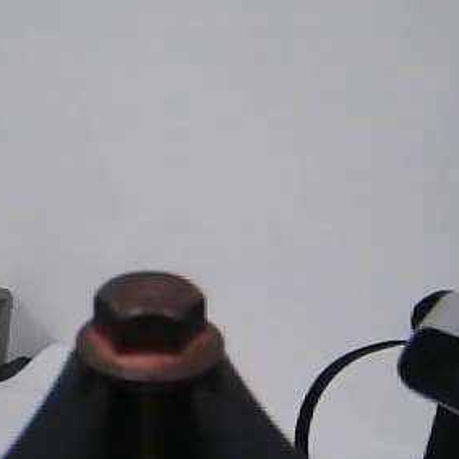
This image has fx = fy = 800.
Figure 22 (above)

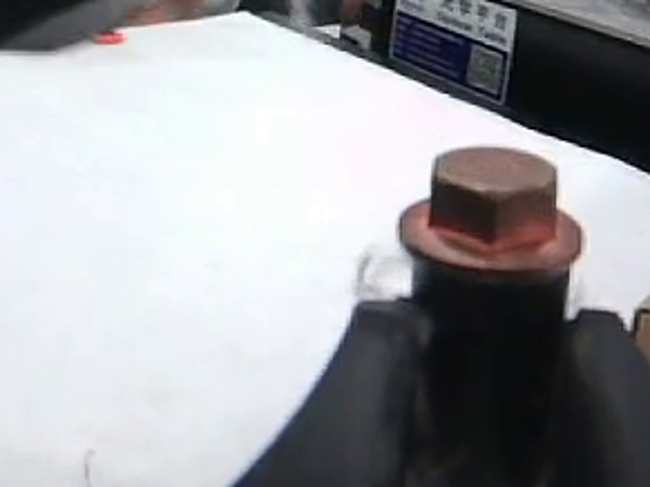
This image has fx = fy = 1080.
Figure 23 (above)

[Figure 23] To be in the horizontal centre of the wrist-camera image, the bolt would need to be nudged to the left.
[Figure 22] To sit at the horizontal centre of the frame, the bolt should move right.
